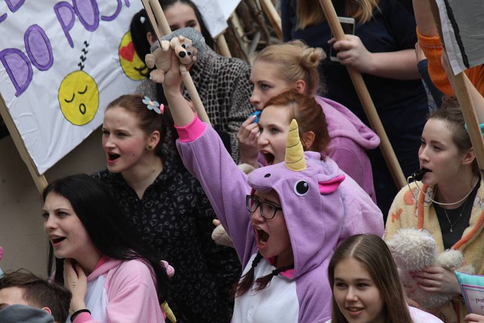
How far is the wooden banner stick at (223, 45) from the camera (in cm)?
1042.2
